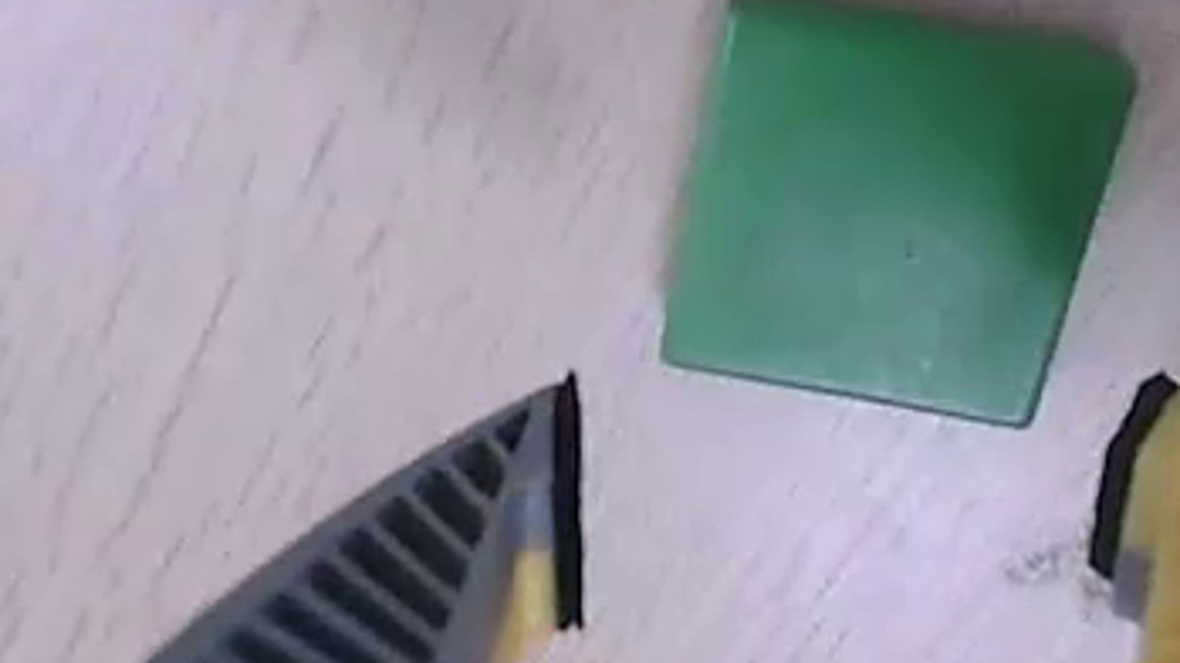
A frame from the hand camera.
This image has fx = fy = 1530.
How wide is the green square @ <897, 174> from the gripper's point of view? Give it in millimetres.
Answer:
36mm
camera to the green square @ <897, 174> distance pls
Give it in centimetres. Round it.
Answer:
14cm
